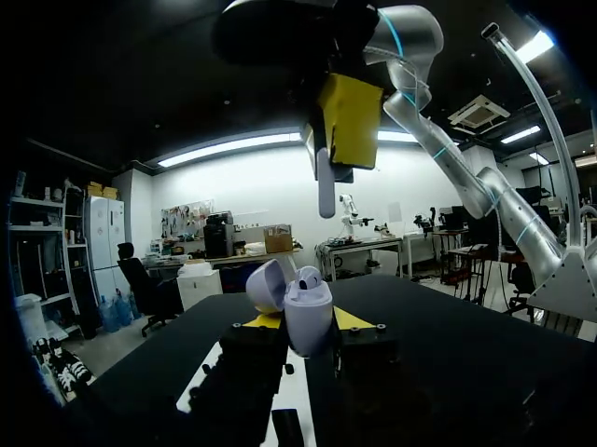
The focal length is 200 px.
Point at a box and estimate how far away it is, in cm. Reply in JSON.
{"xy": [276, 235], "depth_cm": 244.5}
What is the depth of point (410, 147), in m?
3.268
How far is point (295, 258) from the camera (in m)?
2.990
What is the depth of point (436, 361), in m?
0.180
